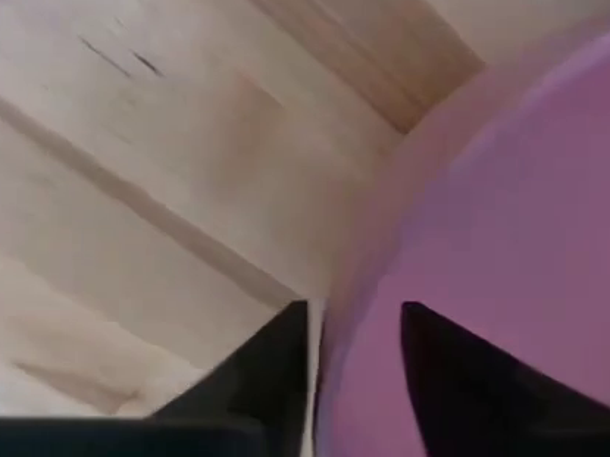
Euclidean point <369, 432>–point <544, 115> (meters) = 0.090
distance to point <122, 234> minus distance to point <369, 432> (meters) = 0.025
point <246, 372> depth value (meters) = 0.069
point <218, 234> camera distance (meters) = 0.146
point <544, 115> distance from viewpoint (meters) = 0.117
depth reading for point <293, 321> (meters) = 0.091
